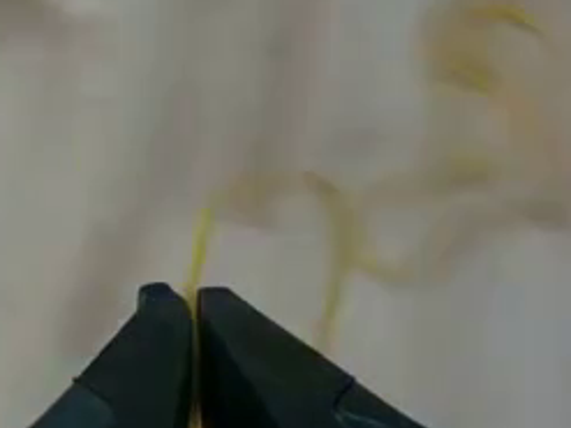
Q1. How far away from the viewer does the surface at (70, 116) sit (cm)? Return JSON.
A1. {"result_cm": 32.9}

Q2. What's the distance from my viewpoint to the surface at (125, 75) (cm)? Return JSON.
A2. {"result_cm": 33.7}

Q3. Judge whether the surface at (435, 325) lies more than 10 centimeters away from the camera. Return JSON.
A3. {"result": true}

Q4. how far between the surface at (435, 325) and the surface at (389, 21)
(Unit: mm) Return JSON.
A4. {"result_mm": 138}

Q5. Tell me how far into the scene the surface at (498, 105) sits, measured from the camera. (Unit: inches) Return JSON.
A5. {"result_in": 12.3}

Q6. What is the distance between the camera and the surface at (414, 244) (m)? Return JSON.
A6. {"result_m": 0.286}

